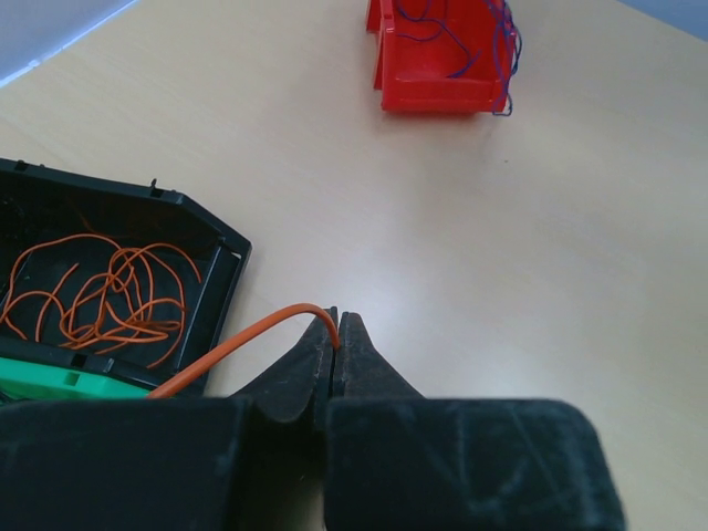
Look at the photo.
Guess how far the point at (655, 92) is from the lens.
roughly 48.7 cm
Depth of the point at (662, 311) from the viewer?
roughly 36.5 cm
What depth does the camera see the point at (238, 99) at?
roughly 42.1 cm
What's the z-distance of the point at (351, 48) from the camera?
roughly 46.9 cm
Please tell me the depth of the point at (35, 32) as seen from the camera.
roughly 41.2 cm
